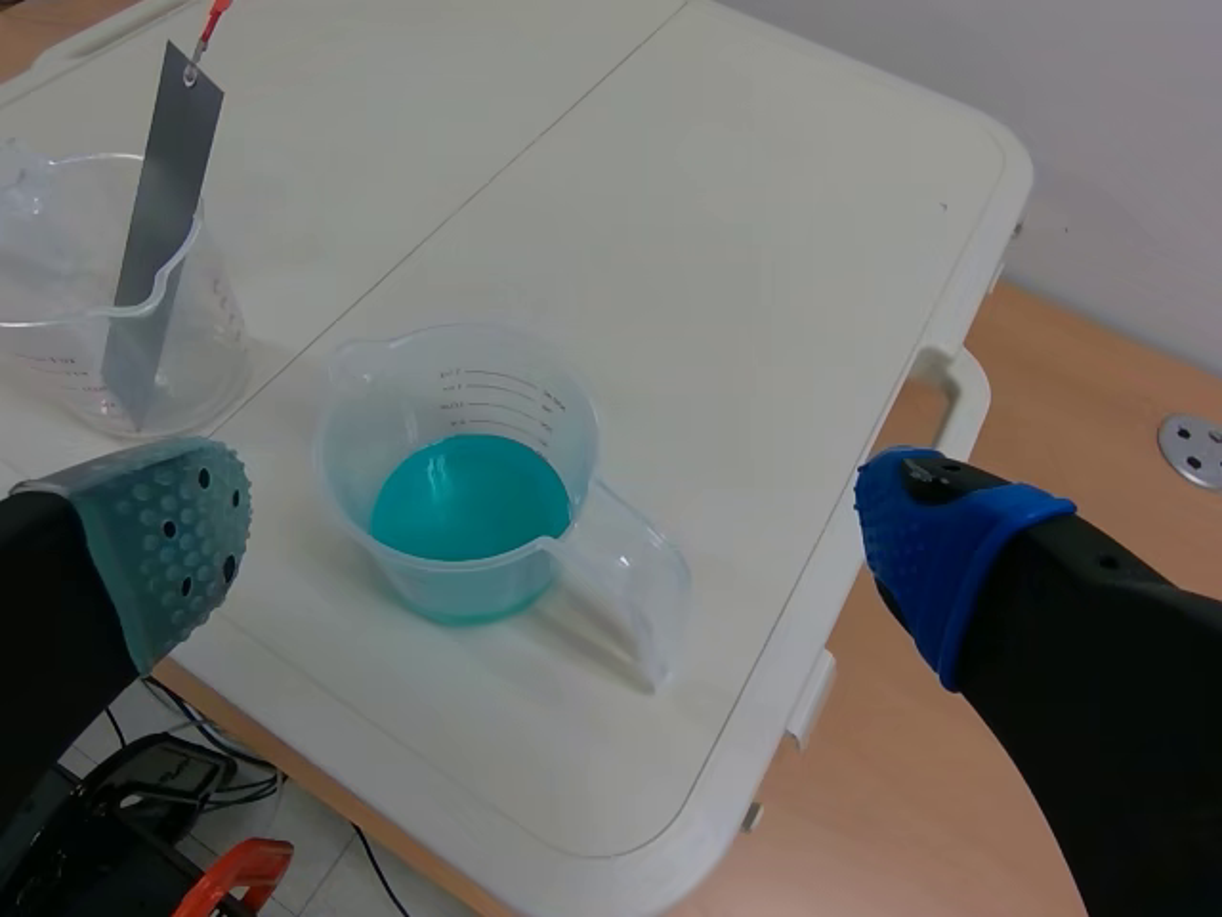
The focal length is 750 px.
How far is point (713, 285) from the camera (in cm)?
42.3
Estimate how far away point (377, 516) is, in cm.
30.6
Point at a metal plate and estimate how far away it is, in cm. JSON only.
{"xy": [1190, 440], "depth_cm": 65.8}
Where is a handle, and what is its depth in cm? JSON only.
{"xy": [957, 373], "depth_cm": 43.5}
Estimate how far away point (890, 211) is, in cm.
47.2
